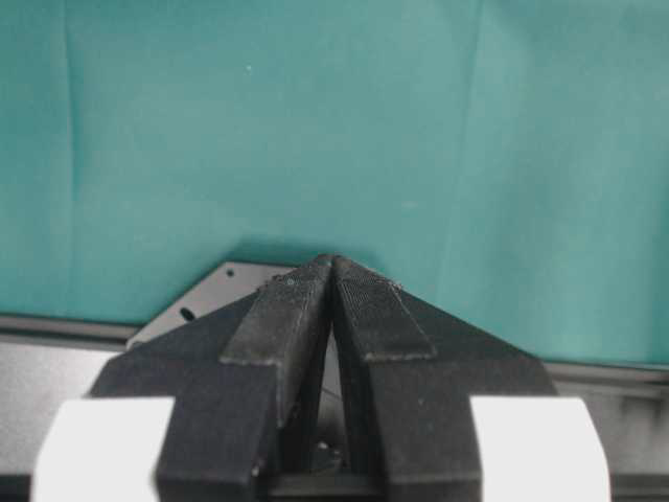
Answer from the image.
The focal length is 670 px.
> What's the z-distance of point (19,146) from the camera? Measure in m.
0.397 m.
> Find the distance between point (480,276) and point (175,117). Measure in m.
0.216 m.
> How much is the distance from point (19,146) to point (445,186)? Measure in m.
0.260 m.
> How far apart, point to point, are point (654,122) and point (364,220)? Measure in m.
0.190 m.
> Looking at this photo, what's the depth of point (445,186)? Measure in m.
0.415 m.
